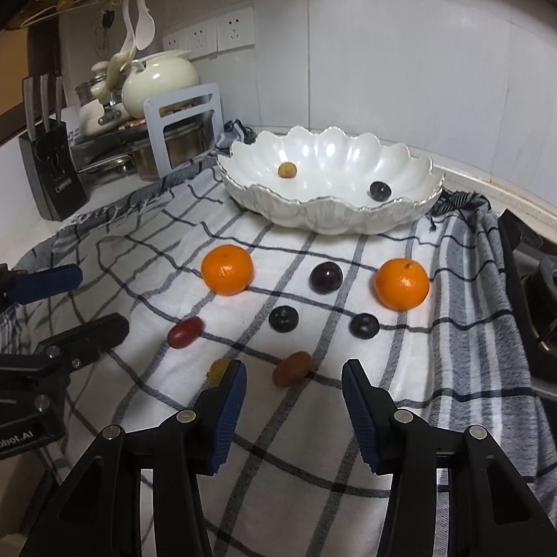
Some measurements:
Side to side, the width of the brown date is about 19 mm.
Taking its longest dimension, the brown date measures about 30 mm.
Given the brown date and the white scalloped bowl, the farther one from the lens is the white scalloped bowl.
